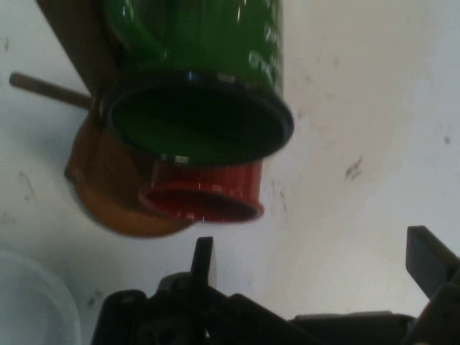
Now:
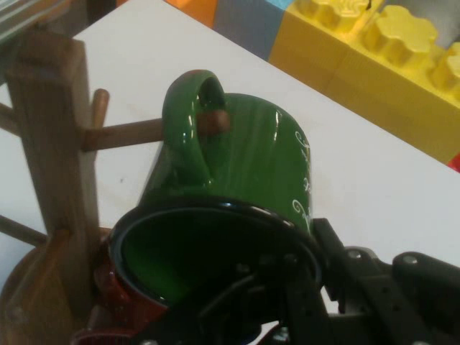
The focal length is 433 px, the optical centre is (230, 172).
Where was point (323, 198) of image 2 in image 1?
[386, 39]
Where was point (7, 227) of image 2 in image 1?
[55, 94]
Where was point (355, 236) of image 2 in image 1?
[421, 78]
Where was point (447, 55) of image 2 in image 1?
out of view
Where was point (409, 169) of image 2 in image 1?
out of view
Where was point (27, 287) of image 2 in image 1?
[76, 152]
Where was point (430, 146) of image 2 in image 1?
out of view
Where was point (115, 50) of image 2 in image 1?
out of view
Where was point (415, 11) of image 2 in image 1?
out of view
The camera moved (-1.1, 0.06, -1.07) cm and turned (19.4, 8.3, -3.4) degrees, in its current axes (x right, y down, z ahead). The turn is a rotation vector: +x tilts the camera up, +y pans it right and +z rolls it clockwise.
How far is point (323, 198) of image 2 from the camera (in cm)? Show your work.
In image 1: (386, 39)
Lens distortion: small
Corrected for the turn = (386, 39) rotated by (-19.4, -8.3, 3.4) degrees = (316, 199)
Parallax in x = 316 − 323 = -7 px, too small to triangulate
Depth by eye ≈ 50.6 cm
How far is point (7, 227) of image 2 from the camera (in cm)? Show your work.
In image 1: (55, 94)
Lens distortion: small
Corrected for the turn = (55, 94) rotated by (-19.4, -8.3, 3.4) degrees = (-21, 229)
Parallax in x = -21 − 7 = -28 px
Pixels from centre = -21 − 230 = -251 px
Depth = (focal length × move right − pixels from centre × move ahead) / parallax = (433 × (-1.1) − (-251) × (-1.07)) / (-28) = (-476.3 − 268.57) / (-28) = -744.87 / (-28) = 26.6 cm
